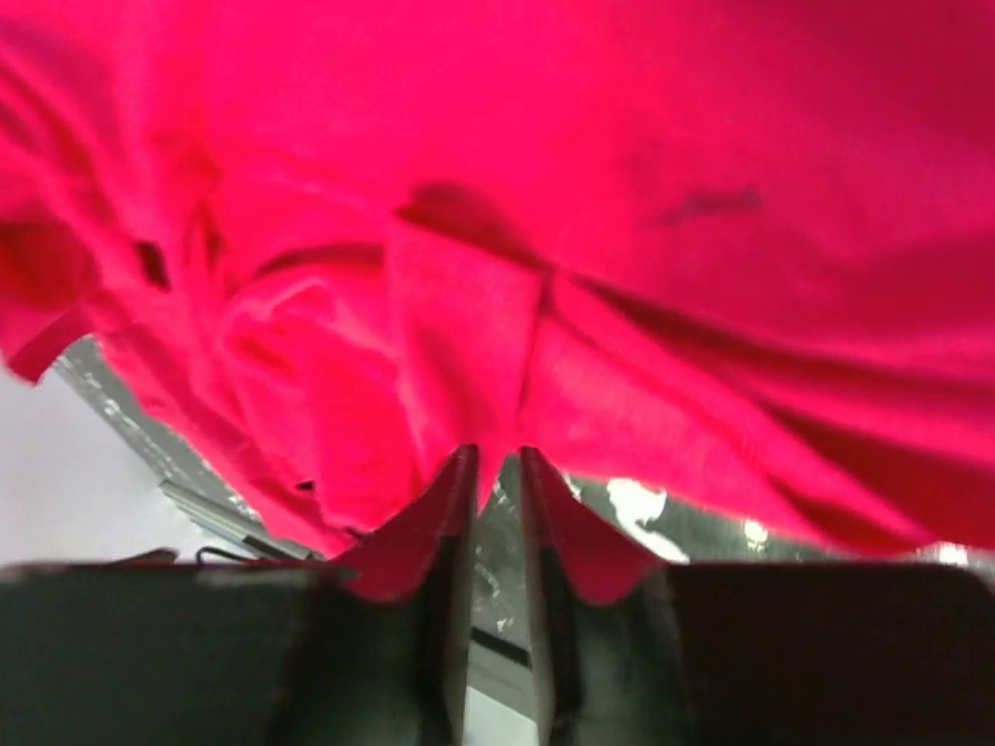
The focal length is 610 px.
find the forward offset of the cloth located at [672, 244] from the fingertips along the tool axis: 0.034 m
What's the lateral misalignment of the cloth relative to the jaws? 0.041 m to the right
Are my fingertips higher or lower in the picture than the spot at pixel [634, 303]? lower
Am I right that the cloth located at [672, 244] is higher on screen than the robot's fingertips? yes
